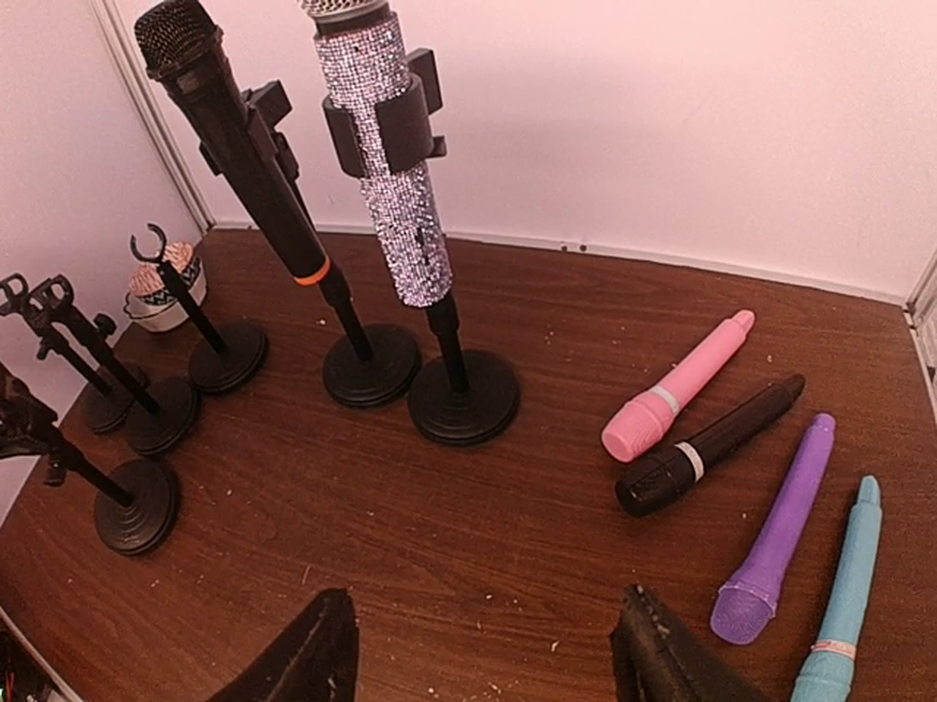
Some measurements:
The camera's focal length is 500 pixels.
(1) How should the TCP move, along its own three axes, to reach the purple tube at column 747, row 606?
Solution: 7.7 inches to the right, 7.9 inches down, 5.1 inches forward
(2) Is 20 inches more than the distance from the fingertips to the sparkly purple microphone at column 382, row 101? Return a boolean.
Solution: true
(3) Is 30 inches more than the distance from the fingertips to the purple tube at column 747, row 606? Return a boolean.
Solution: true
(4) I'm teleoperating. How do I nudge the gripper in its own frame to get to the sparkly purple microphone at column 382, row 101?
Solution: 1.8 inches to the left, 4.3 inches up, 7.0 inches forward
